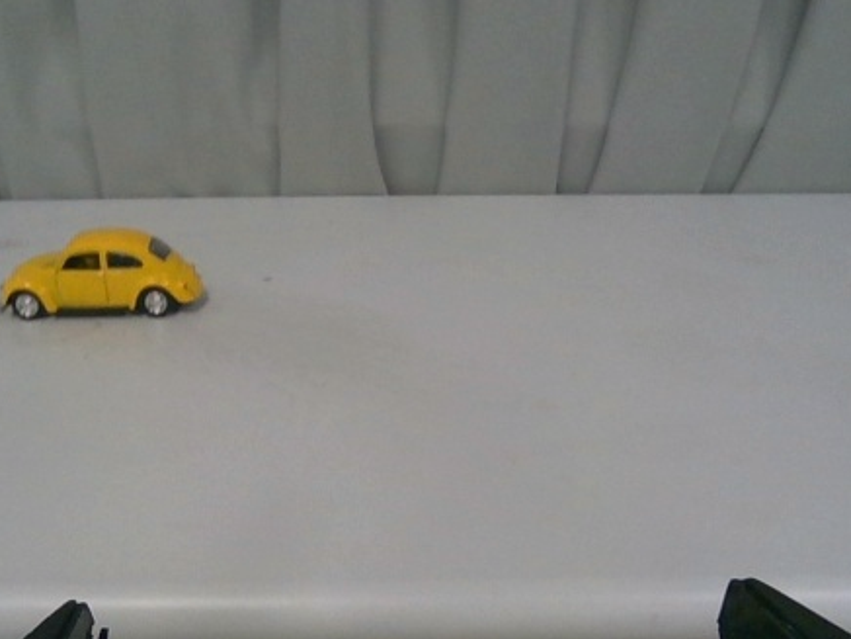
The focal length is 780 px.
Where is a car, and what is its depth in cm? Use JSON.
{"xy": [127, 270], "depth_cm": 47.5}
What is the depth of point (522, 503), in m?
0.327
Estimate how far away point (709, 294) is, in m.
0.524
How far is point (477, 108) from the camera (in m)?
0.626
